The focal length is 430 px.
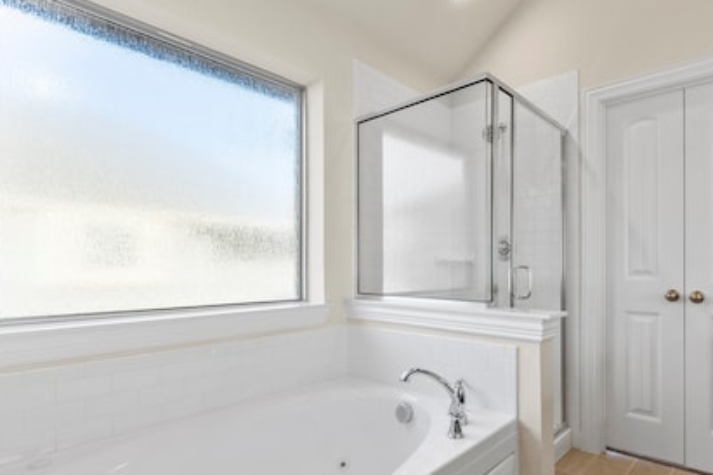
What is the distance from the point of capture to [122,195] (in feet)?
6.05

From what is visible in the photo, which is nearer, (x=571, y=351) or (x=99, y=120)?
(x=99, y=120)

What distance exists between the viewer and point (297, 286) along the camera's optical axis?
2.34 meters

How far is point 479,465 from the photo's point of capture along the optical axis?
4.46 feet

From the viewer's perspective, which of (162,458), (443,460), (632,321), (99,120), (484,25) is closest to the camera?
(443,460)

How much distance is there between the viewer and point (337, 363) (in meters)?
2.28

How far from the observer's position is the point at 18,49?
1704mm

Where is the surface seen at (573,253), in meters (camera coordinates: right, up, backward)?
(1.27, -0.10, -2.32)

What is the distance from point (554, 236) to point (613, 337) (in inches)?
26.3

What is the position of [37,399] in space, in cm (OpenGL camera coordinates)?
(-97, -52, -153)

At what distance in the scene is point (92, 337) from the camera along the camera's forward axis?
5.31 ft

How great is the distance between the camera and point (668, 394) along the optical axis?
2.00m

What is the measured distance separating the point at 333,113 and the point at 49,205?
1.26 metres

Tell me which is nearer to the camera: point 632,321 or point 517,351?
point 517,351

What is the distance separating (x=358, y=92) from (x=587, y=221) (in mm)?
1466

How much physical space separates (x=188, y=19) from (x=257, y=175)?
673 millimetres

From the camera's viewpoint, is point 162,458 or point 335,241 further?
point 335,241

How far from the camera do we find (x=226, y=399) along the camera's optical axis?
1899 millimetres

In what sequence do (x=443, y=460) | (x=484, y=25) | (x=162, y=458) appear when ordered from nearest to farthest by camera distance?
1. (x=443, y=460)
2. (x=162, y=458)
3. (x=484, y=25)

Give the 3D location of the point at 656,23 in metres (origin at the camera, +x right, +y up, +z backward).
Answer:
(1.58, 1.12, -2.08)

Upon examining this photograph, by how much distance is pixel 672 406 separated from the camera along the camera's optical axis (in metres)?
1.99

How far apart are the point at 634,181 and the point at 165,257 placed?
233cm

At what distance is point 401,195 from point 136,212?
4.04 feet
